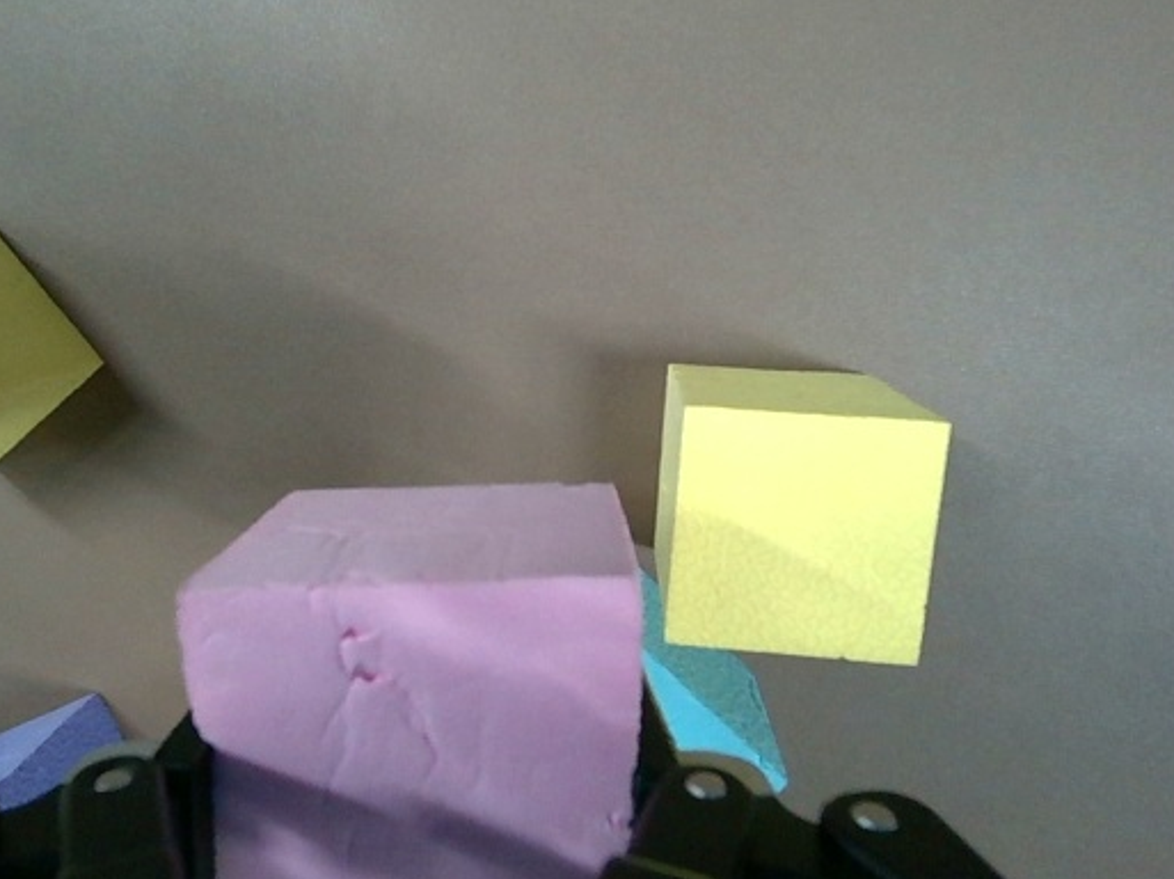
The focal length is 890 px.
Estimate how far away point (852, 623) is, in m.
0.210
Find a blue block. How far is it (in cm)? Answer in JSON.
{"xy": [706, 690], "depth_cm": 23.3}
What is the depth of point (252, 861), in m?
0.119
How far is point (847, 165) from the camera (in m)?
0.251
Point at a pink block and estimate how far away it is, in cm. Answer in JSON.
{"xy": [417, 676], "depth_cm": 11.3}
